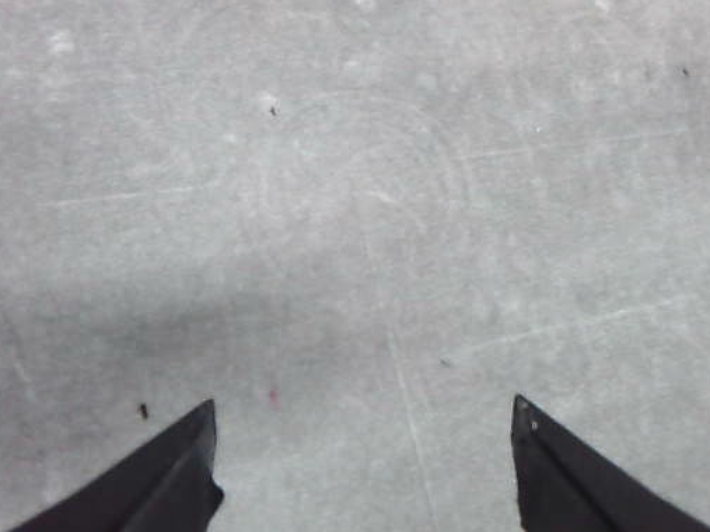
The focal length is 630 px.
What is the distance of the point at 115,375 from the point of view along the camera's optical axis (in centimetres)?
22.0

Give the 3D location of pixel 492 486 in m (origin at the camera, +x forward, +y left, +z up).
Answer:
(0.247, -0.053, -0.086)

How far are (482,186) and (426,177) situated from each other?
2.6 centimetres

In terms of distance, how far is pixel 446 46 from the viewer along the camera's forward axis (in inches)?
11.48

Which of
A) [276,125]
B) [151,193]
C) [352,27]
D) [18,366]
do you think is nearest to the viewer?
[18,366]

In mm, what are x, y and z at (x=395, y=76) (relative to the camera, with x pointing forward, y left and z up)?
(280, -18, 84)

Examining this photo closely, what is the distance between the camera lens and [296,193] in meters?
0.254

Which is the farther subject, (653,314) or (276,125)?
(653,314)

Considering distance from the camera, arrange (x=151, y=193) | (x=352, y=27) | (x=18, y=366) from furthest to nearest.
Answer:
(x=352, y=27), (x=151, y=193), (x=18, y=366)

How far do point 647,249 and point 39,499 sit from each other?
26.6cm

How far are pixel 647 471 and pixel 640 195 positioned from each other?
0.126 metres

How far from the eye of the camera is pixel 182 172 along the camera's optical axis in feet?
0.800

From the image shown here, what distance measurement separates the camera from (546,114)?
0.978ft

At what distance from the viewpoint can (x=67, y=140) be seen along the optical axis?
23.5cm

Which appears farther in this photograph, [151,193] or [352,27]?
[352,27]

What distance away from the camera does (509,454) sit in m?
0.251

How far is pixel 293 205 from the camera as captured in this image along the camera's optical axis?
0.253m

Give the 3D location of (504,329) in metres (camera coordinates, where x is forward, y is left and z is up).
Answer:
(0.265, -0.063, -0.027)

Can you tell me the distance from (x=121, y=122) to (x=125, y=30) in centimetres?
3.9

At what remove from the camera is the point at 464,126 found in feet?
0.931

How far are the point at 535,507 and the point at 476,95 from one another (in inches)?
8.60

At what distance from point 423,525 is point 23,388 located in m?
0.147

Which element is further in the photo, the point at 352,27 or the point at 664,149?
the point at 664,149
